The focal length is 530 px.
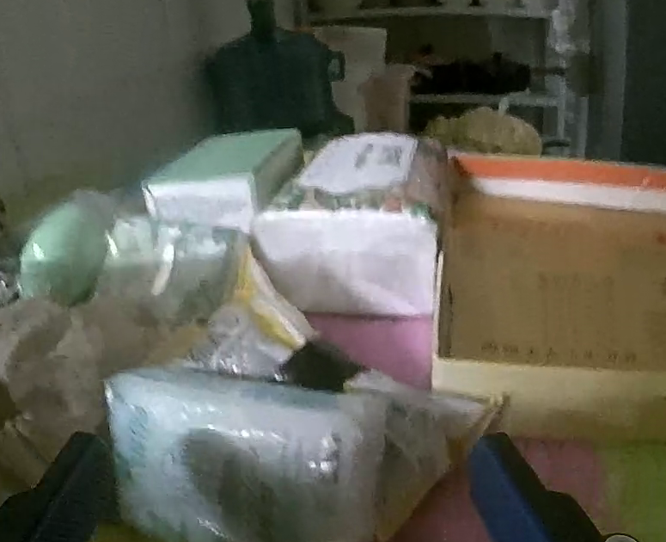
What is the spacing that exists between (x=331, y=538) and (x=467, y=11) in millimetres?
1995

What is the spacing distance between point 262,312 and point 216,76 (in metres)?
0.967

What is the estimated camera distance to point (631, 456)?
0.160m

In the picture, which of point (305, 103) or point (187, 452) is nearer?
point (187, 452)

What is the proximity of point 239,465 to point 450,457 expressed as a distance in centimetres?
7.5

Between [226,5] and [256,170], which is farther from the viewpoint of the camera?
[226,5]

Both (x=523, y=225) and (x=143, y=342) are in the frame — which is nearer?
(x=143, y=342)

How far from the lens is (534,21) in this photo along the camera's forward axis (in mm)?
1921

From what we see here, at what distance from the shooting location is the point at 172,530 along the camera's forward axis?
136mm

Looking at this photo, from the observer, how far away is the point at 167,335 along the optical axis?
194mm

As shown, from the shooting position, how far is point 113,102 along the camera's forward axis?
71.7 centimetres

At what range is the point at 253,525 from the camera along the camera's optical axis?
0.411 feet

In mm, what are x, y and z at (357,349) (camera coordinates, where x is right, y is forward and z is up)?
(11, 233, -35)

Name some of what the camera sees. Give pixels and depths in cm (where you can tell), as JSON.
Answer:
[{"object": "water jug", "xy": [275, 82]}, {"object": "clear-wrapped tissue pack", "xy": [253, 473]}, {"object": "mint box", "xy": [219, 176], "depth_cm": 25.7}, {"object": "floral-wrapped tissue pack", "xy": [357, 224], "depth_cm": 22.8}]

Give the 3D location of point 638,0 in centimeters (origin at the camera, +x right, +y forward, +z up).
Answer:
(107.5, 143.9, 94.0)

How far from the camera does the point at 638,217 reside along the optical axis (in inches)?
12.89

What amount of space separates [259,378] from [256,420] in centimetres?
3.7

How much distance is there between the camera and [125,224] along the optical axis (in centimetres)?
25.2
